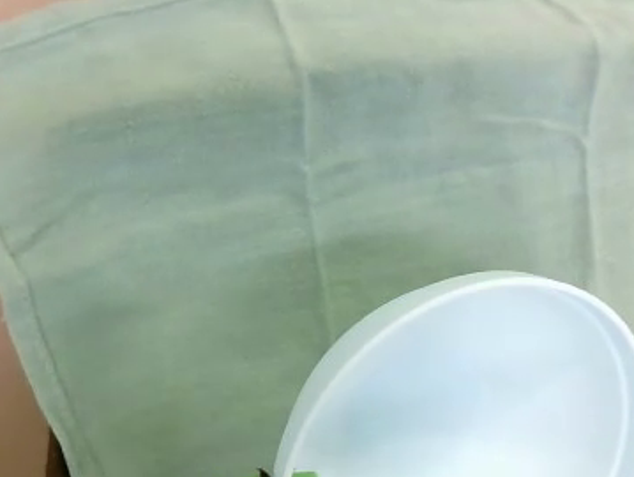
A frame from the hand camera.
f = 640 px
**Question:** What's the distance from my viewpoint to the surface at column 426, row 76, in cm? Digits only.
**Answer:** 22.2

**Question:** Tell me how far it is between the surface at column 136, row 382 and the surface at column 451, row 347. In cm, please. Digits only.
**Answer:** 10.5

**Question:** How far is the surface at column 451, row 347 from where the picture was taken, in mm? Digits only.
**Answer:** 157

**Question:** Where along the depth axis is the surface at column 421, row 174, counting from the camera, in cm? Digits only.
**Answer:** 22.3

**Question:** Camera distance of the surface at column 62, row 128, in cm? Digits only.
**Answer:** 19.3

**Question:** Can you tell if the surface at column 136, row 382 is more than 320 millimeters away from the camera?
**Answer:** No.

